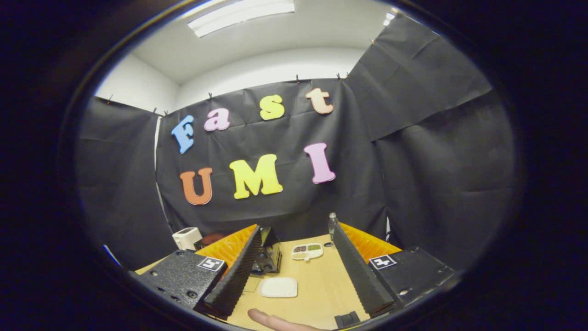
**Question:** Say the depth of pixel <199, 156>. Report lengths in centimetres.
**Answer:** 97.3 cm

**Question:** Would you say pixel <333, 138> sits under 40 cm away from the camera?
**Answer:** No

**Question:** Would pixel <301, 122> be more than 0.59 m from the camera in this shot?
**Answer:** Yes

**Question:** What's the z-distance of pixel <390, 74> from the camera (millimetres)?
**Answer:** 576 mm

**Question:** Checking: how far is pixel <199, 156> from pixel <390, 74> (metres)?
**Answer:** 1.524 m

